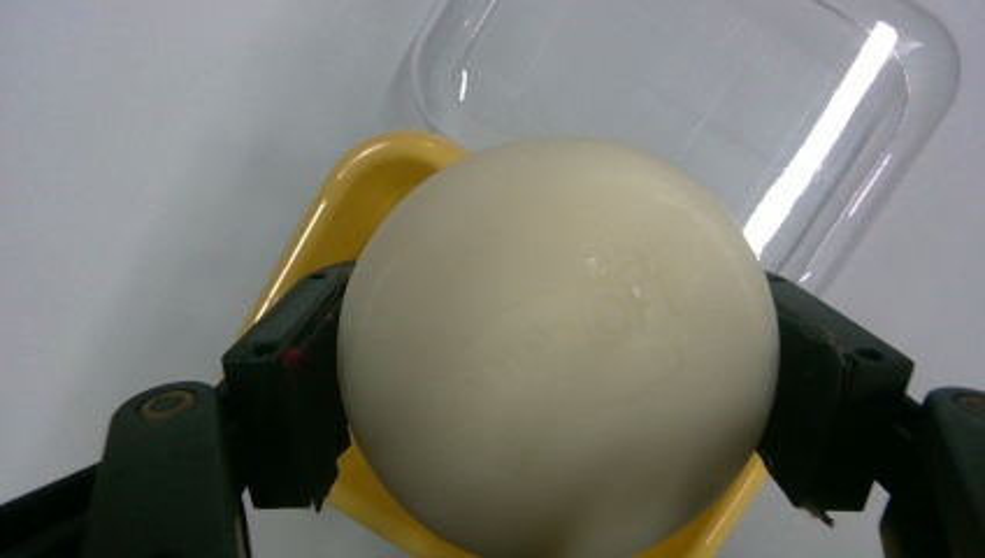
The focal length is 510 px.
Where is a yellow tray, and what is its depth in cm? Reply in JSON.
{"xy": [389, 166], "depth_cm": 12.0}
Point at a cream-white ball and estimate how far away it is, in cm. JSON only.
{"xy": [558, 345], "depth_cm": 6.6}
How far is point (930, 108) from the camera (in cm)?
14.6
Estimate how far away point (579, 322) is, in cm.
6.6
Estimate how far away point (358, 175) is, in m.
0.12
